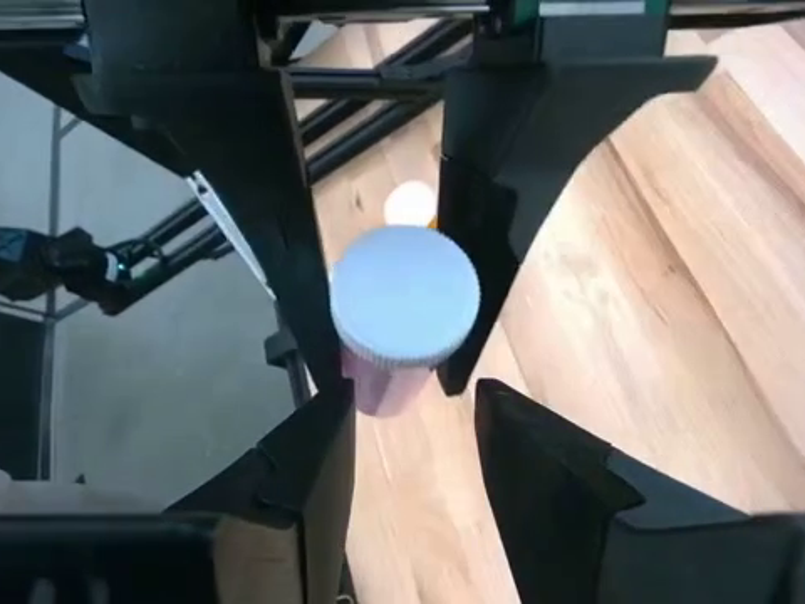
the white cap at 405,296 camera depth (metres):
0.09
